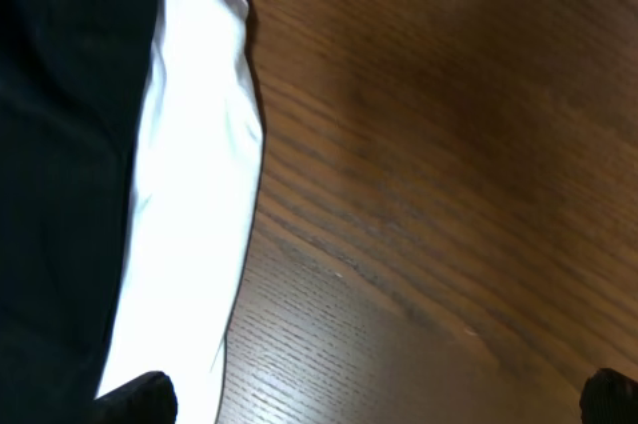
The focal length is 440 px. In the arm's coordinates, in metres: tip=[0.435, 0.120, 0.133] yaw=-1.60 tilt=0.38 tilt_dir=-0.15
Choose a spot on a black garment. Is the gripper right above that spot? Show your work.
Black garment: at (50, 55)
Going straight down, the gripper lands at: (366, 281)
Error right in the image ≈ -0.149 m
Error up in the image ≈ 0.111 m
Image right, in the arm's axes = (cos(yaw), sin(yaw)) = (cos(-1.60), sin(-1.60)) = (-0.029, -1.000)
Image up, in the arm's axes = (-sin(yaw), cos(yaw)) = (1.000, -0.029)
Move = error right * image right + error up * image up = -0.149 * (-0.029, -1.000) + 0.111 * (1.000, -0.029) = (0.115, 0.146) m
Goal = tip + move = (0.435, 0.120) + (0.115, 0.146) = (0.550, 0.266) m
Distance to move = sqrt(0.115^2 + 0.146^2) = 0.186 m
Lined up (within 0.02 m)? 0.186 >= 0.02, so no
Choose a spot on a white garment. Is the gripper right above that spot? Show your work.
White garment: at (198, 160)
Going straight down, the gripper lands at: (366, 281)
Error right in the image ≈ -0.086 m
Error up in the image ≈ 0.064 m
Image right, in the arm's axes = (cos(yaw), sin(yaw)) = (cos(-1.60), sin(-1.60)) = (-0.029, -1.000)
Image up, in the arm's axes = (-sin(yaw), cos(yaw)) = (1.000, -0.029)
Move = error right * image right + error up * image up = -0.086 * (-0.029, -1.000) + 0.064 * (1.000, -0.029) = (0.066, 0.084) m
Goal = tip + move = (0.435, 0.120) + (0.066, 0.084) = (0.501, 0.204) m
Distance to move = sqrt(0.066^2 + 0.084^2) = 0.107 m
Lined up (within 0.02 m)? 0.107 >= 0.02, so no
